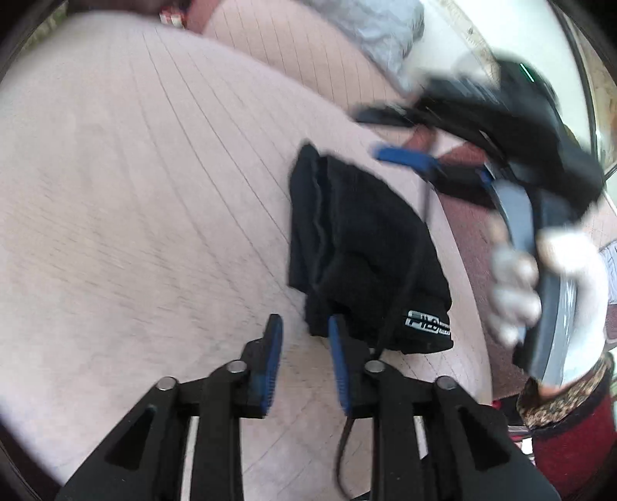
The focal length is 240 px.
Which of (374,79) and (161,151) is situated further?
(374,79)

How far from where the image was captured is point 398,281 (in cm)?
19.3

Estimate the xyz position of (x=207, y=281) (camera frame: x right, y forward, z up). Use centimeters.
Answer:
(-6.1, 13.6, -1.4)

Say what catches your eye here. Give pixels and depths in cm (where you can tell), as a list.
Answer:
- quilted bed (135, 192): 12.7 cm
- grey blanket (378, 34)
- black pants (358, 251): 17.8 cm
- black cable (416, 264)

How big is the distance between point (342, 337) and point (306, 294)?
0.087m

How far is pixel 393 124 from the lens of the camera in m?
0.150

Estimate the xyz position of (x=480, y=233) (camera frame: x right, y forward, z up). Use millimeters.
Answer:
(523, 576, 75)

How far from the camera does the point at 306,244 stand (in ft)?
0.627

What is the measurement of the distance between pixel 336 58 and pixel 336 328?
1.985ft

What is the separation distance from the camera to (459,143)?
23.25 inches

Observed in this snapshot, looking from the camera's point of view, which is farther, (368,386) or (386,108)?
(386,108)

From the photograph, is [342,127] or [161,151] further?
[342,127]

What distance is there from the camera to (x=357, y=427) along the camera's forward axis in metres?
0.153

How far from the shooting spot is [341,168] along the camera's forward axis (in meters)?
0.217

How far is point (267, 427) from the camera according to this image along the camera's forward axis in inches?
4.53

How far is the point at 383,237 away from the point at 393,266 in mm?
26

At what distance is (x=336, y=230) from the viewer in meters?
0.179
